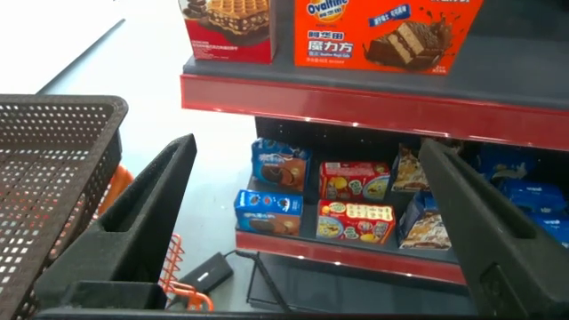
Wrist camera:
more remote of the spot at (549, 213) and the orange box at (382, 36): spot at (549, 213)
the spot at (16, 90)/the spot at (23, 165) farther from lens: spot at (16, 90)
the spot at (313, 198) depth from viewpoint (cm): 71
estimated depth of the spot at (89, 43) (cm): 249
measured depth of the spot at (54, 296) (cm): 6
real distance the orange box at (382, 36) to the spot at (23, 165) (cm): 52
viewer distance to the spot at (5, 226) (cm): 36
